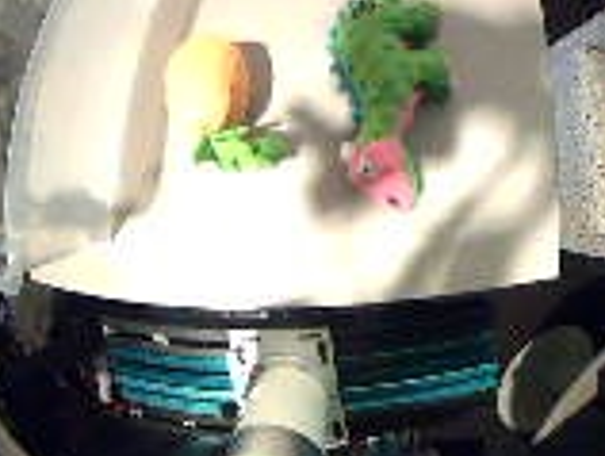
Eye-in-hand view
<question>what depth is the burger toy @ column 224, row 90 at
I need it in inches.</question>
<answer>Roughly 10.1 inches.</answer>
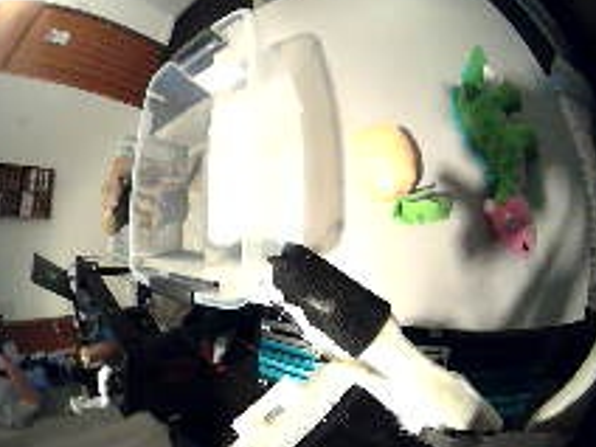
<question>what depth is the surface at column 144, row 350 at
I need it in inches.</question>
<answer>Roughly 21.5 inches.</answer>
